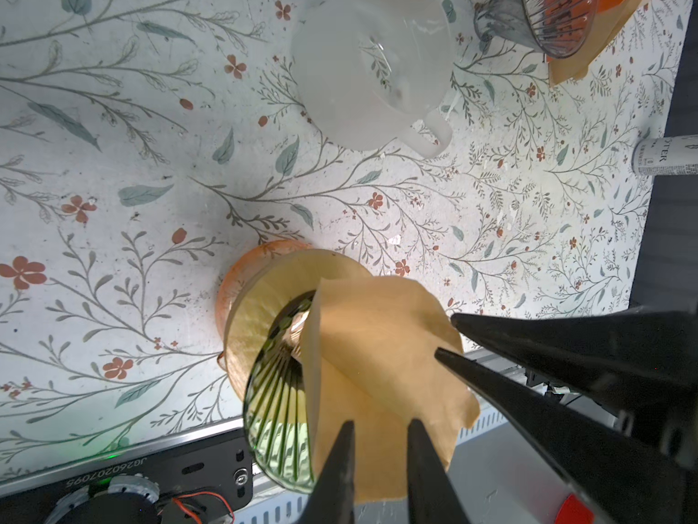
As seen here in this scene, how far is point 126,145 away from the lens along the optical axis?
215mm

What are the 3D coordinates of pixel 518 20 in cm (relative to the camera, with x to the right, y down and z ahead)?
(14.1, -18.7, 24.2)

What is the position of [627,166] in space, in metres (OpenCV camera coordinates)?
(0.486, -0.156, 0.488)

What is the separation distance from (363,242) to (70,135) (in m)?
0.21

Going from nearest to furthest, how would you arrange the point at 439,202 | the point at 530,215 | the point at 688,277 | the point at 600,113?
the point at 439,202 → the point at 530,215 → the point at 600,113 → the point at 688,277

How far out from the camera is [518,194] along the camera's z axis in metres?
0.38

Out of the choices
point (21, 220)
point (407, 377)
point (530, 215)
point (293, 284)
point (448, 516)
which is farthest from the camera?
point (530, 215)

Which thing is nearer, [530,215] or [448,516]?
[448,516]

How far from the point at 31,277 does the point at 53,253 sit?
0.67 inches

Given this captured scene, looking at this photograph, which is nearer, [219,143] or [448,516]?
[448,516]

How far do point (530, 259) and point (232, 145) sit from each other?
39.7 cm

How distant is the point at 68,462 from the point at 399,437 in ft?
0.80

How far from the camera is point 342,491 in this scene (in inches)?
2.68

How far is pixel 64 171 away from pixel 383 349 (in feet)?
0.71

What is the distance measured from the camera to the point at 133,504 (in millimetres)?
235

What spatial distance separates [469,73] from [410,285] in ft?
0.92

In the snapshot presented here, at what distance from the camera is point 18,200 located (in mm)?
201

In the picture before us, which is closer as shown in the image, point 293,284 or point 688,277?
point 293,284

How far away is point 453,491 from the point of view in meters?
0.07

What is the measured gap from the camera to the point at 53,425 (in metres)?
0.23

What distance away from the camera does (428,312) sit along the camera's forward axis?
14.4 centimetres

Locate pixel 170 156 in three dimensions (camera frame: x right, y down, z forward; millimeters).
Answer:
(-121, -68, 225)

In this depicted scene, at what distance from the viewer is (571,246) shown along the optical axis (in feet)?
1.50
